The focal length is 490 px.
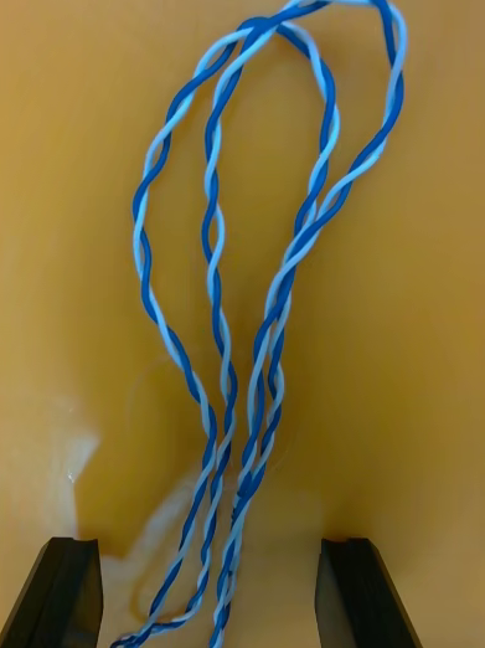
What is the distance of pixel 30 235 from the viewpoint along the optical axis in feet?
0.277

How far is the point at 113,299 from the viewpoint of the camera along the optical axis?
0.088m

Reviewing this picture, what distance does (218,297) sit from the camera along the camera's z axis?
0.085m

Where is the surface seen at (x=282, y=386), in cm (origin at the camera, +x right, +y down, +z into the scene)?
(0.7, 1.1, 8.9)

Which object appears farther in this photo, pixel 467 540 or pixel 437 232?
pixel 467 540

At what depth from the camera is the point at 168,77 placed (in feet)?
0.244

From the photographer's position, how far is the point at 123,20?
0.072 metres

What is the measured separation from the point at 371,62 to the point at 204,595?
110mm

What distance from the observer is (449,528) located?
0.326 ft

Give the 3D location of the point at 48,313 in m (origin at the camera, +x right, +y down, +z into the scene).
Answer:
(-0.036, -0.002, 0.090)

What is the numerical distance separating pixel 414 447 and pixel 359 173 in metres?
0.051

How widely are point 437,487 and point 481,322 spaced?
3.4 cm

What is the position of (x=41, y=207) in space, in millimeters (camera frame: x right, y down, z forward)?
(-35, -20, 83)

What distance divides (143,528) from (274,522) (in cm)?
2.8

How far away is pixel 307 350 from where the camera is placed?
0.289ft

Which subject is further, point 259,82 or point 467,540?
point 467,540

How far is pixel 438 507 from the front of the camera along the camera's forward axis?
0.098m

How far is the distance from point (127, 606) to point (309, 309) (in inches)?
3.31

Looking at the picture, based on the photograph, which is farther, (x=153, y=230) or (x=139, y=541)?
(x=139, y=541)

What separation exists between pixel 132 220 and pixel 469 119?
0.179 feet

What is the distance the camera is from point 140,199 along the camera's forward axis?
80 millimetres
